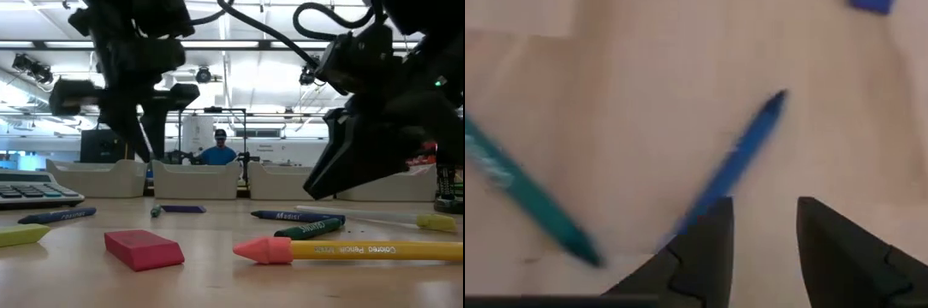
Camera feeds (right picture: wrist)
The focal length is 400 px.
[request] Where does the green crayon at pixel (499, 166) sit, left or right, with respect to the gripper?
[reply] left
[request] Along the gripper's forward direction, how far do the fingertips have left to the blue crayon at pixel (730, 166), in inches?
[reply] 1.1
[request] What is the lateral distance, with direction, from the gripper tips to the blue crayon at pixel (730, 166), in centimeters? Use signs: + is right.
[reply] -1.1
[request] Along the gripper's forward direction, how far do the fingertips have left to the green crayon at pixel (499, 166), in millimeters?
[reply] 13
